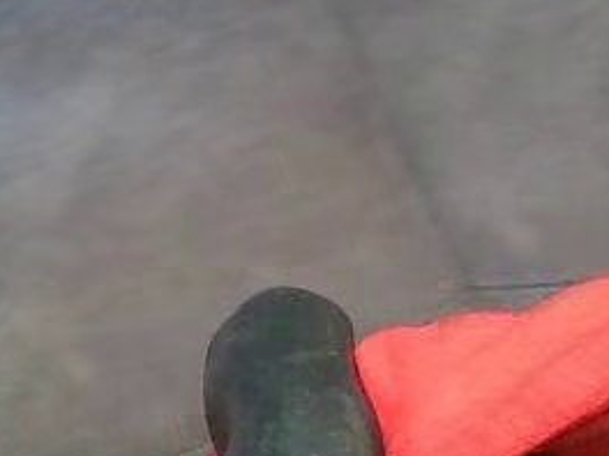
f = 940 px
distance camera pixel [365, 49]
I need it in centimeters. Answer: approx. 54.0 centimeters
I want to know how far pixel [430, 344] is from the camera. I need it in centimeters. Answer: approx. 8.1 centimeters
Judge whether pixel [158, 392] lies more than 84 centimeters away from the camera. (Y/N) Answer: N
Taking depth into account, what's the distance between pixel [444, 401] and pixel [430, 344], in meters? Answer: approx. 0.014 meters
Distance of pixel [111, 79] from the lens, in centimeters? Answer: approx. 52.4 centimeters
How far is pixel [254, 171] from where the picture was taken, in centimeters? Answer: approx. 47.8 centimeters
